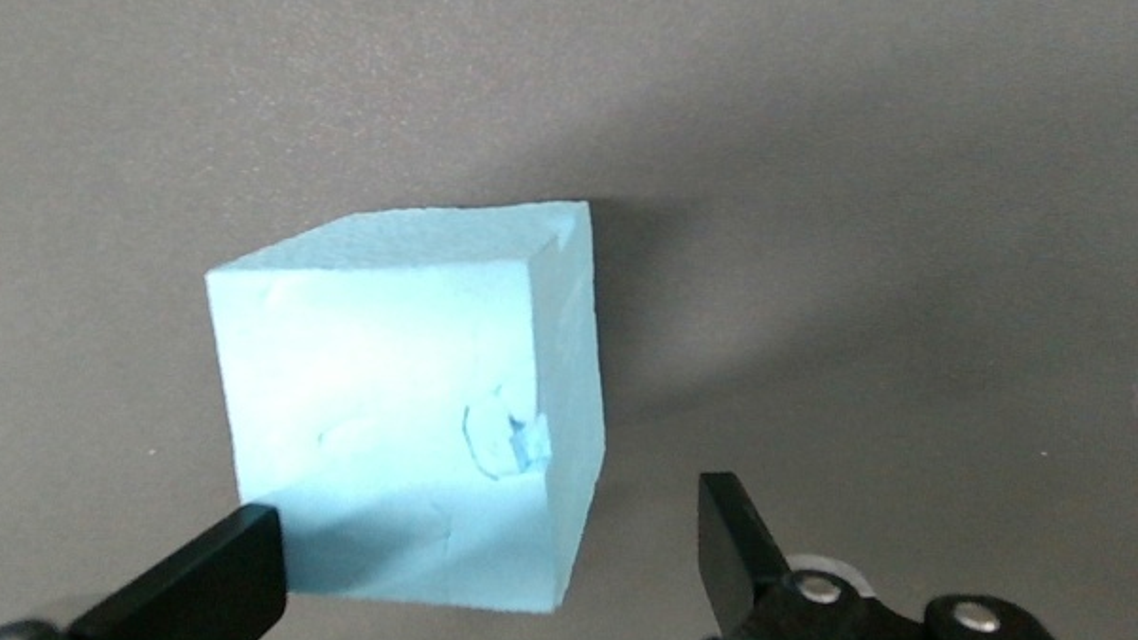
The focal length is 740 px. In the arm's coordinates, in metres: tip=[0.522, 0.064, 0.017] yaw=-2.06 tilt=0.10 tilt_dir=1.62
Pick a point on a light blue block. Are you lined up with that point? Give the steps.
Light blue block: pixel (408, 351)
Spot straight below the gripper: (491, 524)
Error right in the image ~ -0.007 m
Error up in the image ~ 0.051 m
Image right, in the arm's axes = (cos(yaw), sin(yaw)) = (cos(-2.06), sin(-2.06)) = (-0.470, -0.883)
Image up, in the arm's axes = (-sin(yaw), cos(yaw)) = (0.883, -0.470)
Move = error right * image right + error up * image up = -0.007 * (-0.470, -0.883) + 0.051 * (0.883, -0.470) = (0.048, -0.018) m
Goal = tip + move = (0.522, 0.064) + (0.048, -0.018) = (0.570, 0.046) m
Length of the move = sqrt(0.048**2 + (-0.018)**2) = 0.051 m
Lined up (within 0.02 m)? 0.051 >= 0.02, so no
